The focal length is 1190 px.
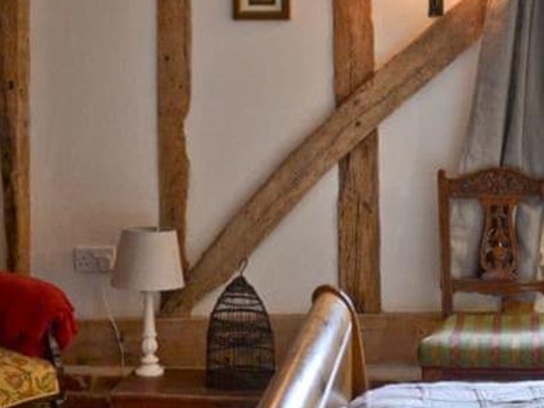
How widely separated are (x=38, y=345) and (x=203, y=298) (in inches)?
26.9

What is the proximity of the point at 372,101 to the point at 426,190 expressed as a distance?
40 centimetres

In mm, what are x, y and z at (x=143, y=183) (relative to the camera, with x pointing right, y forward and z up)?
(-491, 4680, 82)

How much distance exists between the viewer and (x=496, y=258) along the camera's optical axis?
14.3ft

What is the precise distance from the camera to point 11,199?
185 inches

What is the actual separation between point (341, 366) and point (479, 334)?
58.3 inches

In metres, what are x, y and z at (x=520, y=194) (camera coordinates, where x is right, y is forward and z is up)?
(0.92, 4.35, 0.03)

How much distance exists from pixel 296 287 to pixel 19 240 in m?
1.07

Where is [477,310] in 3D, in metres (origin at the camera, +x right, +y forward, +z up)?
(0.78, 4.51, -0.40)

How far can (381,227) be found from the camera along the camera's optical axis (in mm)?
4574

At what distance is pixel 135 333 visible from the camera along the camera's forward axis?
473 centimetres

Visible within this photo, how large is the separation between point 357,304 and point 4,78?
160cm

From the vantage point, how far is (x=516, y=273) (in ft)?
14.3

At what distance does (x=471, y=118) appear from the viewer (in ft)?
14.3

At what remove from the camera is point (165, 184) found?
4660 mm

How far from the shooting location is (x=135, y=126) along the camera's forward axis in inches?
183

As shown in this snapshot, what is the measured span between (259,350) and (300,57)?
110 cm

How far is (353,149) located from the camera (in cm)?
453
